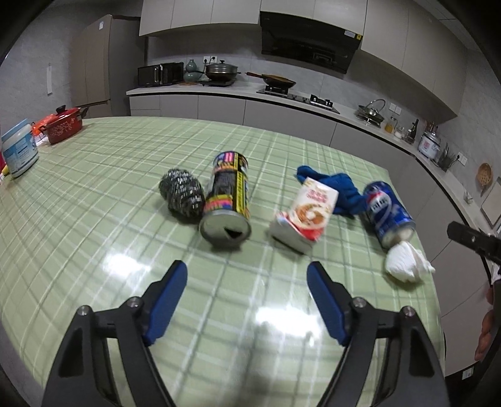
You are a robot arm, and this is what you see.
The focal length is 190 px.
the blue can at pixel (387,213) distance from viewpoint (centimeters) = 21.7
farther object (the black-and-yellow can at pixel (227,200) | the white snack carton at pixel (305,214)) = white snack carton
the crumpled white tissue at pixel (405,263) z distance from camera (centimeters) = 17.3
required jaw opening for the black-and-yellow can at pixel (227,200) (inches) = 1.7
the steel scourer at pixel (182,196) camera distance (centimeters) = 21.1
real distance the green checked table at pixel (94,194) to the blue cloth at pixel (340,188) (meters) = 0.383
